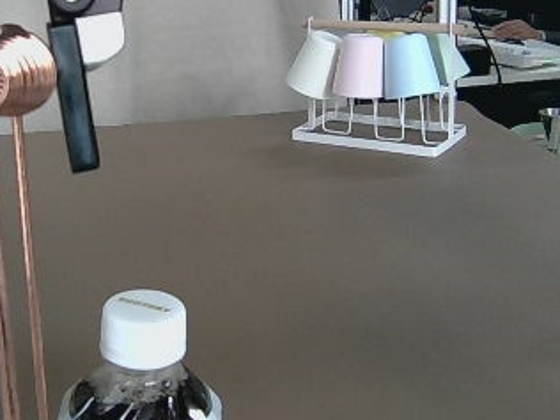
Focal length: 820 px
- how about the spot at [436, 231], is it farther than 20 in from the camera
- Yep.
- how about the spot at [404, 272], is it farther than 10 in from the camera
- Yep.
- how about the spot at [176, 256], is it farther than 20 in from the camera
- Yep.
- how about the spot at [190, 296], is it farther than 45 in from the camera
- Nope.
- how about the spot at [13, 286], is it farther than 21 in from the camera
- Yep.
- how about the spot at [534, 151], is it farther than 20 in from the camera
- Yep.
